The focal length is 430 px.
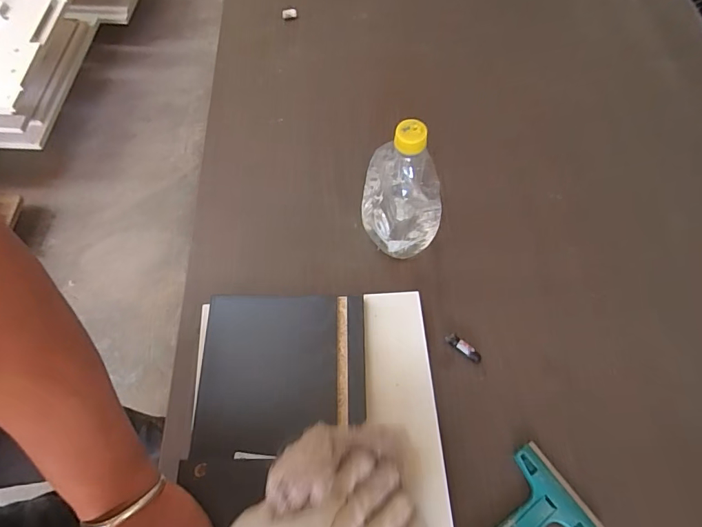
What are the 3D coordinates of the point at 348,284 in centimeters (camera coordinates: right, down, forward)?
(-0.3, 2.7, 56.1)

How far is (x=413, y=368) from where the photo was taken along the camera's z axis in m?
0.462

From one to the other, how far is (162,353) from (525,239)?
0.949 metres

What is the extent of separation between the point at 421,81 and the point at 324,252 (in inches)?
11.92

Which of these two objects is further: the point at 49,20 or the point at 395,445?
the point at 49,20

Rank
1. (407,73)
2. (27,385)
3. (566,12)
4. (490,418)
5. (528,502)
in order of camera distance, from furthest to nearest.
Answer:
(566,12), (407,73), (490,418), (528,502), (27,385)

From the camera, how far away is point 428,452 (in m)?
0.427

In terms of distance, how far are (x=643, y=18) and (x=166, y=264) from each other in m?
1.233

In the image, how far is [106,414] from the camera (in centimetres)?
32.1

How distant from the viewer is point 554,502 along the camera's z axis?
0.430 meters

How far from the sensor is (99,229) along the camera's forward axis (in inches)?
49.89

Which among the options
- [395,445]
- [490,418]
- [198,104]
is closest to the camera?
[395,445]

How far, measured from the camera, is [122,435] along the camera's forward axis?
0.332m

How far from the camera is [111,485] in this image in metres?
0.329

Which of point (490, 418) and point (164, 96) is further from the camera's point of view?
point (164, 96)

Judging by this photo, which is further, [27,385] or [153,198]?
[153,198]

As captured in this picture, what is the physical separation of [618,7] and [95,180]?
1.449 metres

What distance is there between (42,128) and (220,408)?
115.6cm

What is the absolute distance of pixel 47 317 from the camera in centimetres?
27.8

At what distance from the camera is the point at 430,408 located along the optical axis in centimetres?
44.4

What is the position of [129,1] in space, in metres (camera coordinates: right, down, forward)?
(-0.906, -1.068, 1.754)

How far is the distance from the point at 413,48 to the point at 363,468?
0.621 m

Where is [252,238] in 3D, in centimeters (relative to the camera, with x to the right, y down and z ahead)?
(-13.3, -3.4, 57.9)
